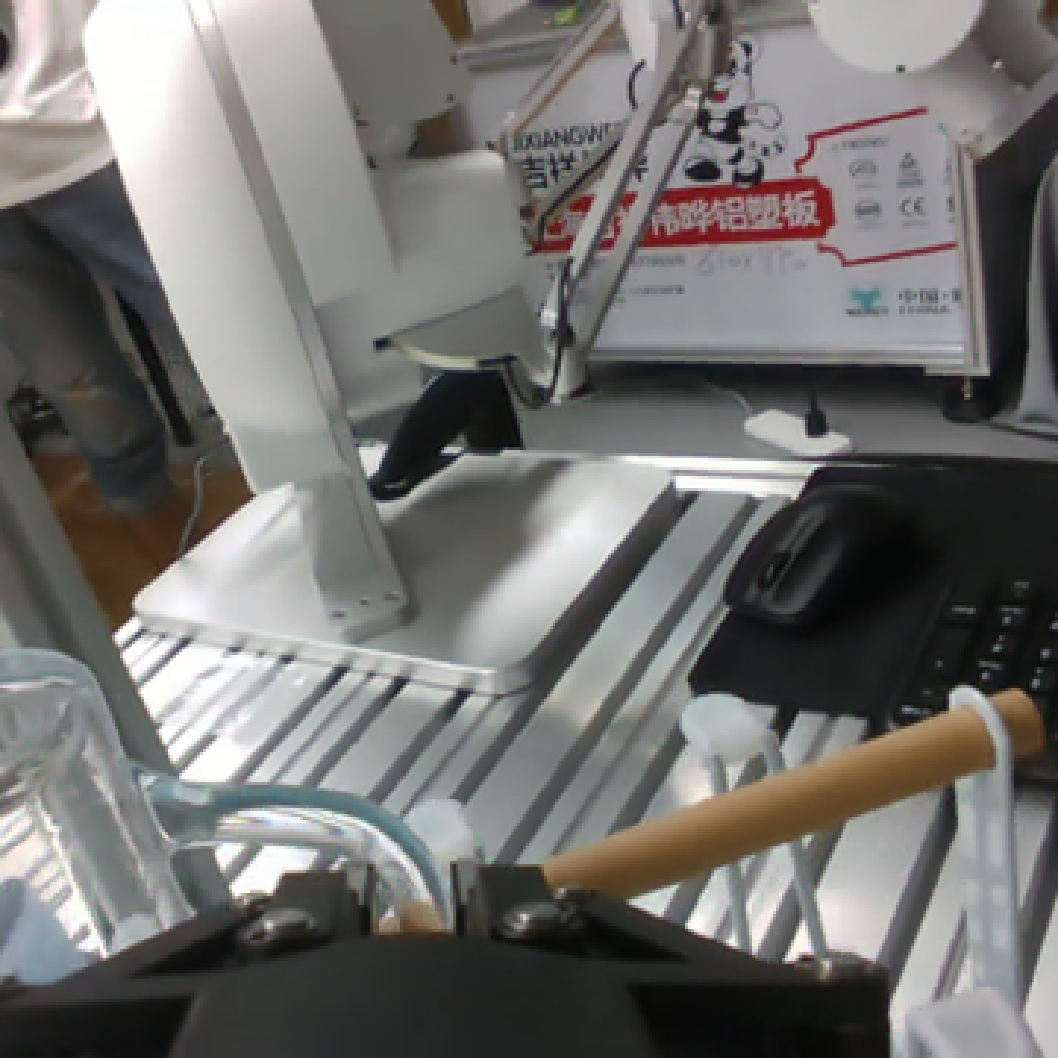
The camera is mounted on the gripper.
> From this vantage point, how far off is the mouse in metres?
approx. 0.633 m
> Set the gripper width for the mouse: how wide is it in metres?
approx. 0.057 m
